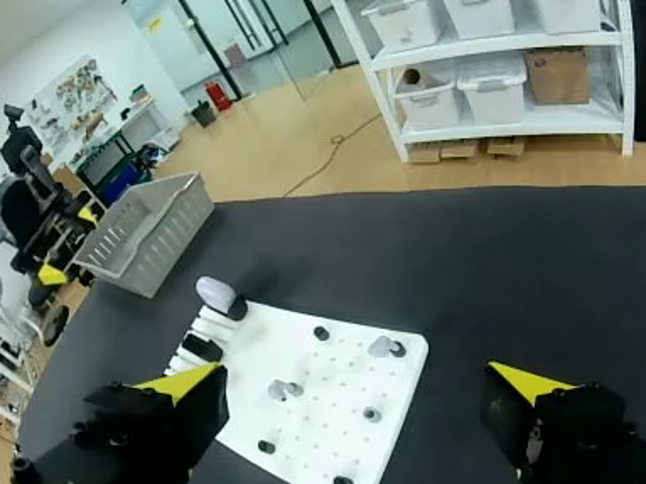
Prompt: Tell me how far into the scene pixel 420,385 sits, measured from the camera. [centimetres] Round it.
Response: About 27 cm

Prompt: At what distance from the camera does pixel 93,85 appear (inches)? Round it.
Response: About 140 in

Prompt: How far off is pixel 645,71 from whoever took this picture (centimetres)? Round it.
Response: About 88 cm

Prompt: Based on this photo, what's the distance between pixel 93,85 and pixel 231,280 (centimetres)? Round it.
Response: About 467 cm

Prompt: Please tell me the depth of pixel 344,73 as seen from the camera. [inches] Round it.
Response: About 130 in

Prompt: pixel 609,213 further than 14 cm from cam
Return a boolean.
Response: True

